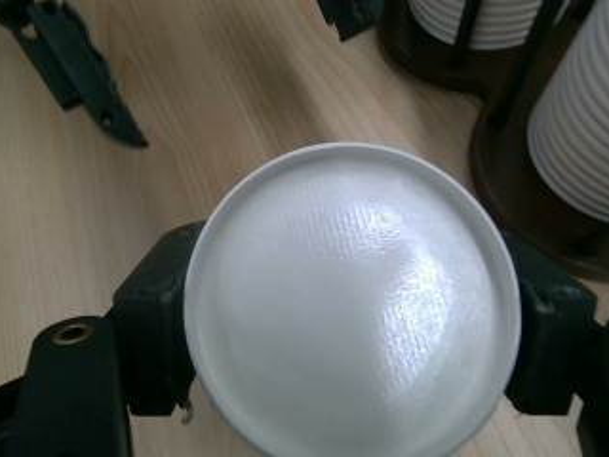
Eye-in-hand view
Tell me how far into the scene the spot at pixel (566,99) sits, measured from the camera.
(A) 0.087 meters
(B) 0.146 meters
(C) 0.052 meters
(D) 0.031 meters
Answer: B
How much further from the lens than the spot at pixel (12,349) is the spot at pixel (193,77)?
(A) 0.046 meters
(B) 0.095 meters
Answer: A
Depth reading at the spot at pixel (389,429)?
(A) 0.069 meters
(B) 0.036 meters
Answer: A
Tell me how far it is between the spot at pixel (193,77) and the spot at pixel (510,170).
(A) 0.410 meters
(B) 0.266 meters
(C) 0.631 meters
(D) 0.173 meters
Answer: D
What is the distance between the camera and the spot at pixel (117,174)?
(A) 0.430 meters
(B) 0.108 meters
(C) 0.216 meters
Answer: C
